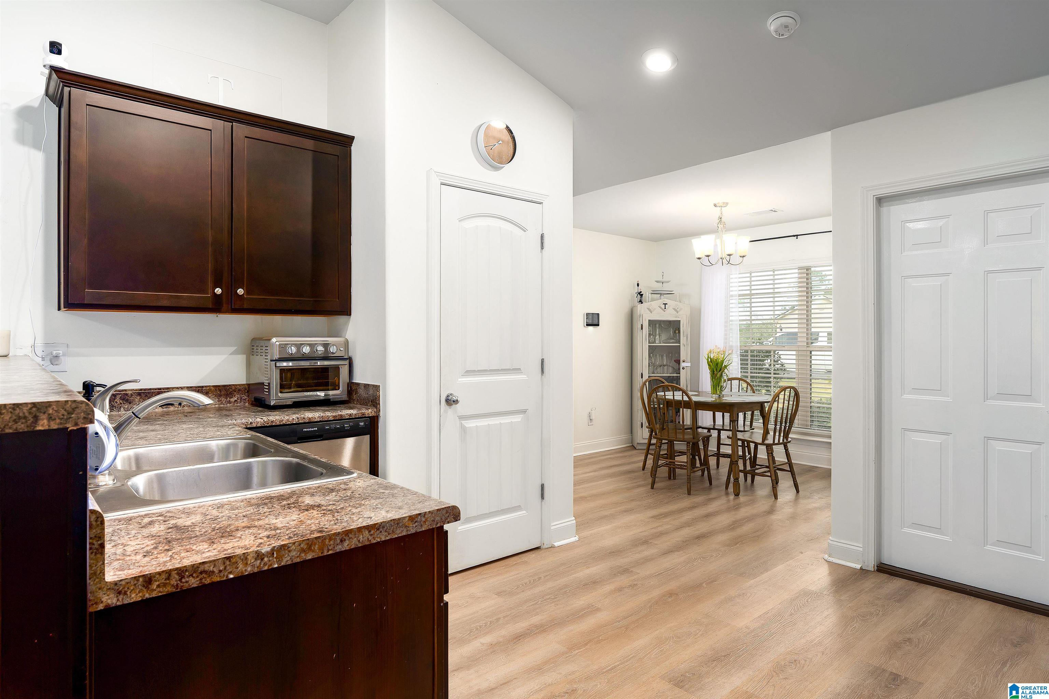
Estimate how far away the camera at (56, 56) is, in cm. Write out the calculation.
Edge pixels: (48, 40), (48, 68)
Actual span ~ 10.9 cm
Span in the image = 68 - 40 = 28 px
Focal length ~ 580 px
Depth = focal length * actual span / span in the image = 580 * 10.9 / 28 = 225.8 cm
